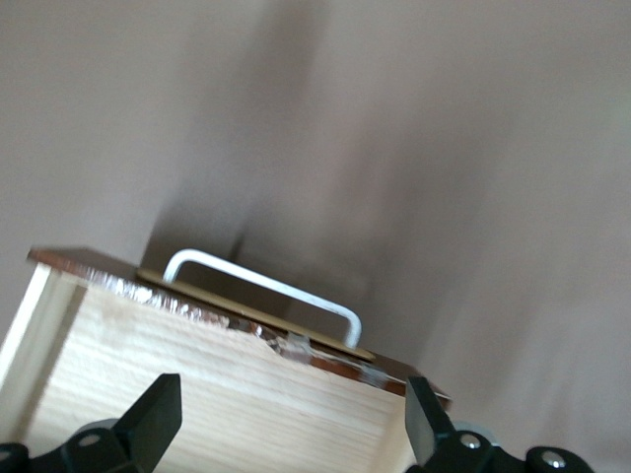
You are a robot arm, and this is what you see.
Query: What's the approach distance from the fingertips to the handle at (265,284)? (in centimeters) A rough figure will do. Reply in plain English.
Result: Along the tool axis, the handle at (265,284) sits beyond the tool tip by 15 centimeters.
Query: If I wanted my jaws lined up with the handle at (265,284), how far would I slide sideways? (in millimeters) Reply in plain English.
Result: Centering the tool tip on the handle at (265,284) calls for a sideways translation of 33 millimeters to the left.
